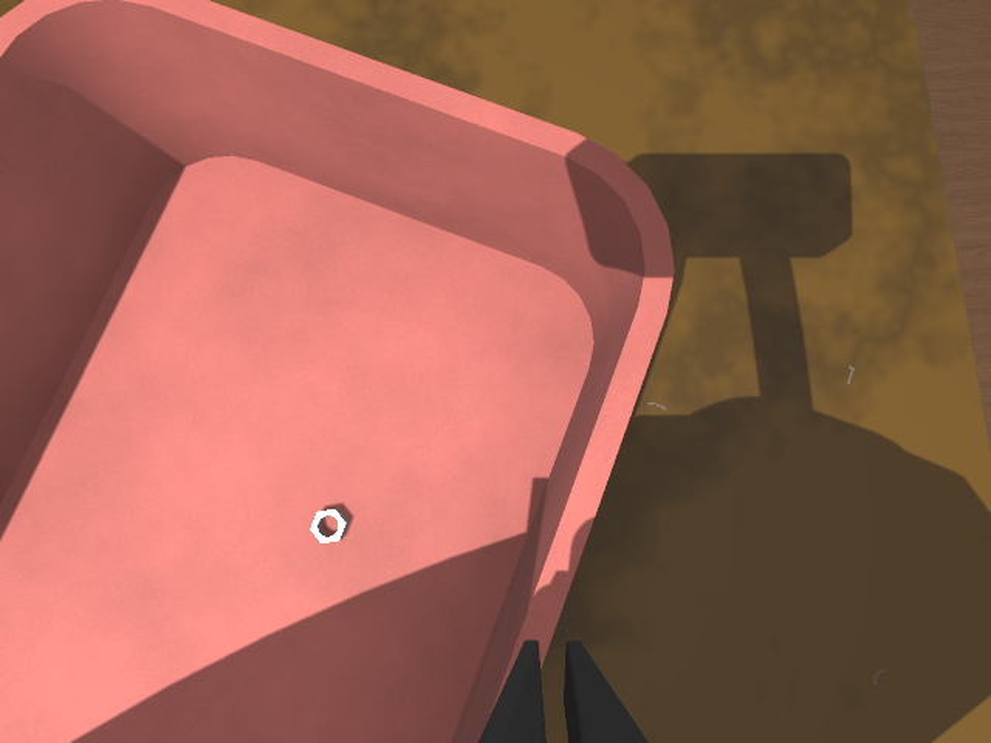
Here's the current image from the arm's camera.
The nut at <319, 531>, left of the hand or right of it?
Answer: left
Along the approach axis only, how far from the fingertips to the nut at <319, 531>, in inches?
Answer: 3.7 in
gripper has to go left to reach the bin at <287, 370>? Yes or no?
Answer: yes
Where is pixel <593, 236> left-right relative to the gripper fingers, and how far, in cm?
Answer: right: 1.6 cm
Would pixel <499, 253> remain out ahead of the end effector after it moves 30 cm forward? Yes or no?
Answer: no
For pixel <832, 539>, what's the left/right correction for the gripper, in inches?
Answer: right: 3.8 in
